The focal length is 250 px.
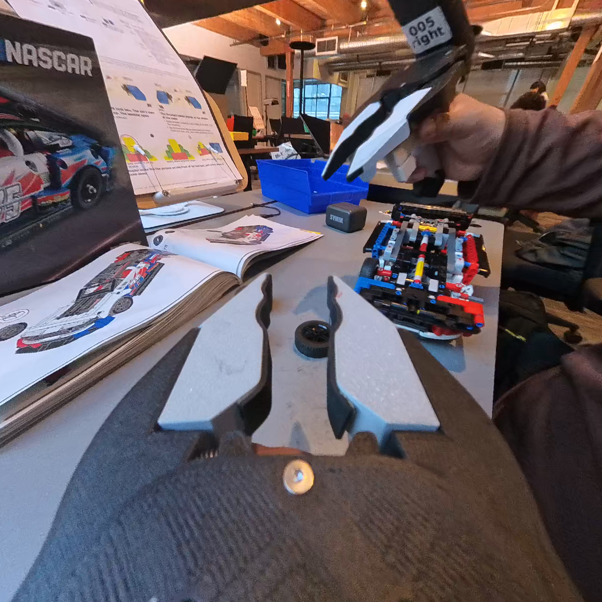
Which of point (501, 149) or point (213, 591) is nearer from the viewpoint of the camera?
point (213, 591)

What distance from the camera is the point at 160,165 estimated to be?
480 mm

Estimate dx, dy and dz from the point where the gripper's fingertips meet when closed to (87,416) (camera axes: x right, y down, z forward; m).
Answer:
(-0.157, 0.100, 0.034)

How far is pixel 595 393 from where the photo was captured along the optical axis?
21.9 cm

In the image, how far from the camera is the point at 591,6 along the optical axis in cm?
417.3

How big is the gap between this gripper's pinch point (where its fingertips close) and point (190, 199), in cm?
47.8

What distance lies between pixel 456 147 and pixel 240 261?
281mm

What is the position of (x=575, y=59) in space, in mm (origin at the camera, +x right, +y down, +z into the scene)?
(4628, -4077, 4263)

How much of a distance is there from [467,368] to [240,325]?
0.24m

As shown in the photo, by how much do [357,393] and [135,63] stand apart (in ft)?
2.35

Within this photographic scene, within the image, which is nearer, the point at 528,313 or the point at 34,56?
the point at 34,56

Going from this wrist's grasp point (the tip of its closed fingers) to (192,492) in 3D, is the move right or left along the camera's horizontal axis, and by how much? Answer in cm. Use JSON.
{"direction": "left", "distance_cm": 2.0}

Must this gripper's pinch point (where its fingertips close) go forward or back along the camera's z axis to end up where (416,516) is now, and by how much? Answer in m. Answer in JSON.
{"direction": "back", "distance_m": 0.107}

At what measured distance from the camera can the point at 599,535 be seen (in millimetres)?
143

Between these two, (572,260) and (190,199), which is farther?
(572,260)

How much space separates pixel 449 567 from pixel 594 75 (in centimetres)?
426.0

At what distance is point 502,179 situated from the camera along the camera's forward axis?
0.28 meters

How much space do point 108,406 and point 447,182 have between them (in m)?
0.84

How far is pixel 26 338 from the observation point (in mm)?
233

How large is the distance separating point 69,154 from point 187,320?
0.833 feet

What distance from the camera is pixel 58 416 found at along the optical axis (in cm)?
18.5

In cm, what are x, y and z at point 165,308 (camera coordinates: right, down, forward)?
(-13.7, 0.7, 25.5)

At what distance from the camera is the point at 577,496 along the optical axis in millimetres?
158

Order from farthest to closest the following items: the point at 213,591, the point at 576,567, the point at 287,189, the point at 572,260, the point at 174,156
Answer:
the point at 572,260 → the point at 287,189 → the point at 174,156 → the point at 576,567 → the point at 213,591

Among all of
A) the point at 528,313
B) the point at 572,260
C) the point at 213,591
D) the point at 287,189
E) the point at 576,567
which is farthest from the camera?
the point at 572,260

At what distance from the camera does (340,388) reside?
72 millimetres

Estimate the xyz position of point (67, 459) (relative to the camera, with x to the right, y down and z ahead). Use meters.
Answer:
(-0.149, 0.101, 0.162)
